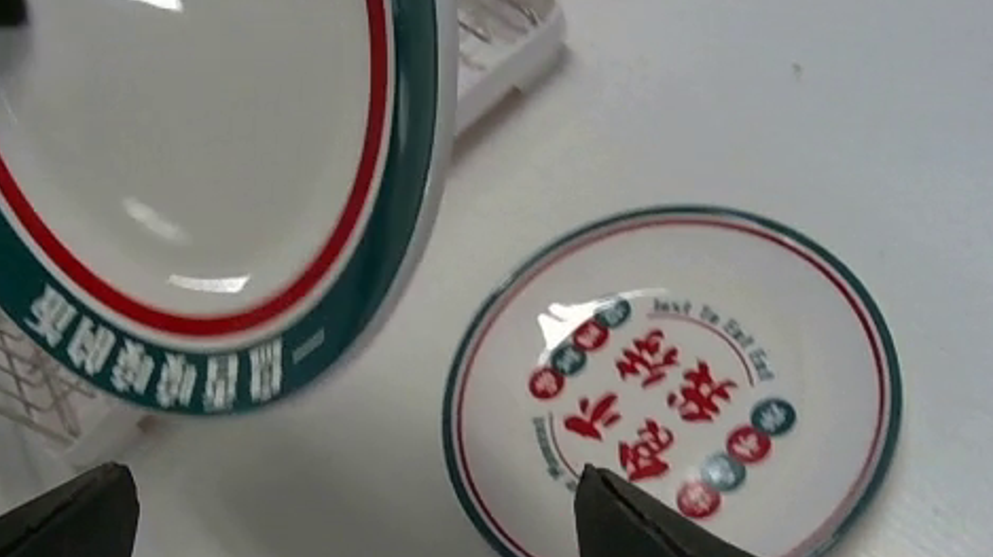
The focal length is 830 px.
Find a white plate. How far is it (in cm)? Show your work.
Position in the image: (693, 350)
Edge pixels: (445, 423), (897, 366)
Apparent size = √((897 − 445)² + (423 − 366)²) = 456 px
True size ≈ 19.6 cm
Distance = focal length × true size / apparent size = 830 × 19.6 / 456 = 35.7 cm
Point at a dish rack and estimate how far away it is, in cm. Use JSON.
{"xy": [513, 5], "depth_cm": 53.0}
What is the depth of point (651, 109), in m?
0.474
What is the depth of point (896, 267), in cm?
37.6
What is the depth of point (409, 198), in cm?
17.1
